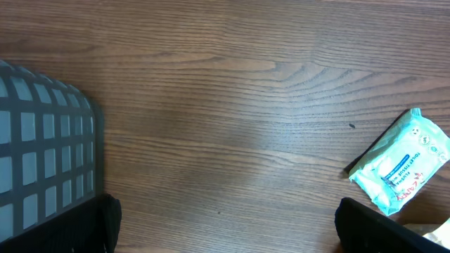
Which is nearer the gripper, the grey grid basket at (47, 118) or the crinkly green-and-blue plastic packet?
=> The grey grid basket
